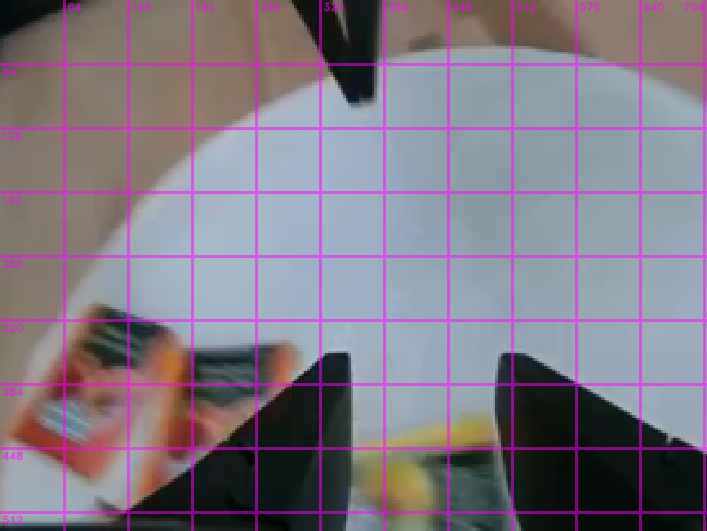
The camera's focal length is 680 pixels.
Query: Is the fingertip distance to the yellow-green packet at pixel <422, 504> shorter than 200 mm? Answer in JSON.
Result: {"answer": true}
